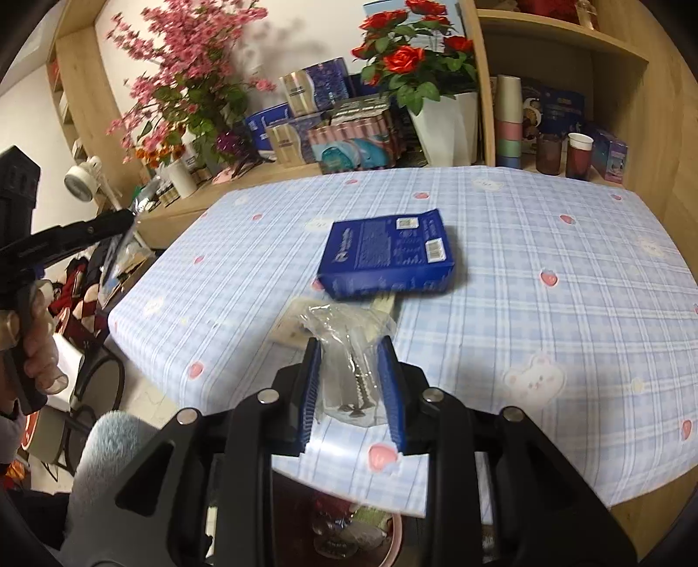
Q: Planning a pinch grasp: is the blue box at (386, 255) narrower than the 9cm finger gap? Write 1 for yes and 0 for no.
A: 0
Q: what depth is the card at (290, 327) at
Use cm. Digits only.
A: 31.4
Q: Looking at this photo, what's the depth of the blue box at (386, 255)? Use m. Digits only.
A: 0.303
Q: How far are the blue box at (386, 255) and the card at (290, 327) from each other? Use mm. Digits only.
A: 142
